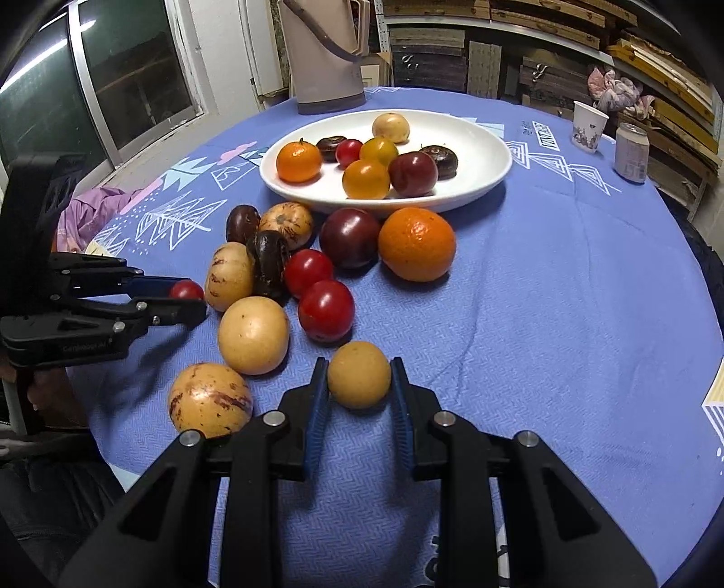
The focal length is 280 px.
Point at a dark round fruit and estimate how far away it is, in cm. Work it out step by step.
Position in the image: (348, 235)
Edges: (344, 268), (353, 208)
Span in pixels = √((353 − 344)² + (268 − 208)²) = 61 px
Real span ≈ 3.8 cm
Distance from the camera = focal length × real span ÷ span in pixels = 280 × 3.8 ÷ 61 = 17.4 cm
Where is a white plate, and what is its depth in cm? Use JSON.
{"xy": [483, 156], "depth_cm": 24.9}
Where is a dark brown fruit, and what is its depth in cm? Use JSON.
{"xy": [242, 223], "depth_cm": 18.0}
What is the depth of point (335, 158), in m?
0.28
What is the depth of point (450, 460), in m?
0.06
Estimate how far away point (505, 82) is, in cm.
107.8
